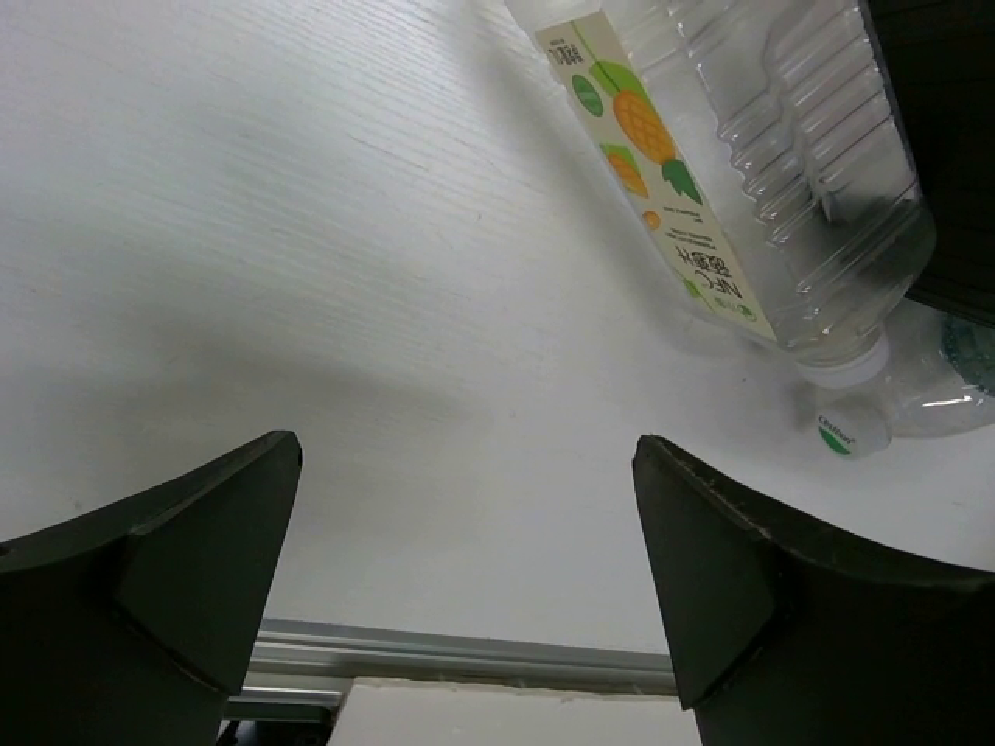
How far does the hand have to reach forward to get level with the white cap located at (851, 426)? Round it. The white cap located at (851, 426): 10 cm.
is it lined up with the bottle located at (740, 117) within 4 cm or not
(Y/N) N
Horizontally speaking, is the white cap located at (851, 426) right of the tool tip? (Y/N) Y
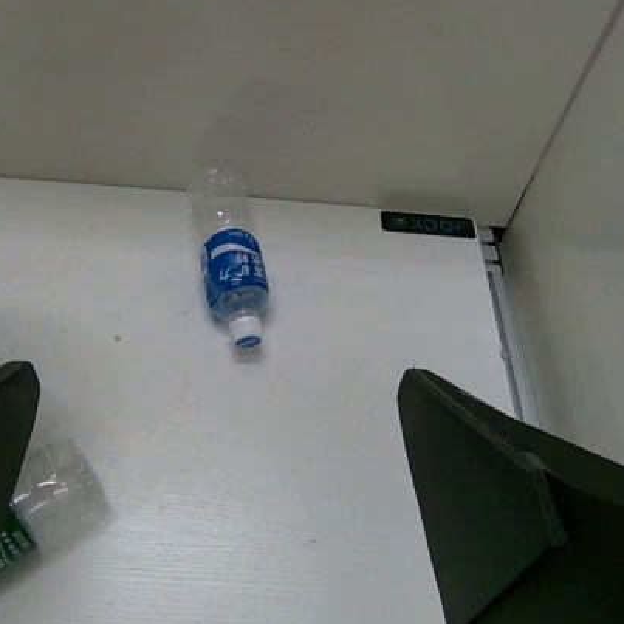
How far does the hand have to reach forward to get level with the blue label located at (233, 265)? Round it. The blue label located at (233, 265): 33 cm.
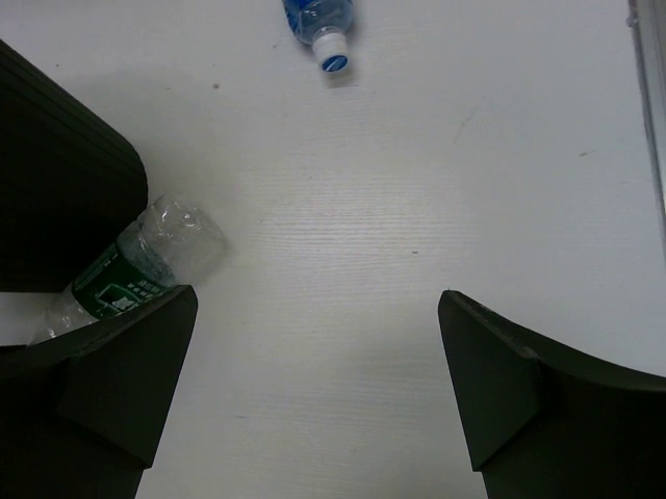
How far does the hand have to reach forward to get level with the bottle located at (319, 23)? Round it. The bottle located at (319, 23): 31 cm.
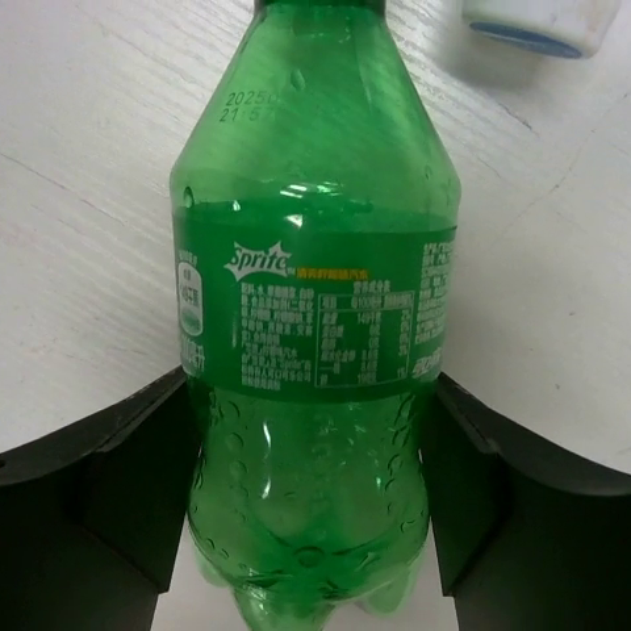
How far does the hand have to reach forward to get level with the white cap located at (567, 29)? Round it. The white cap located at (567, 29): 2 cm.
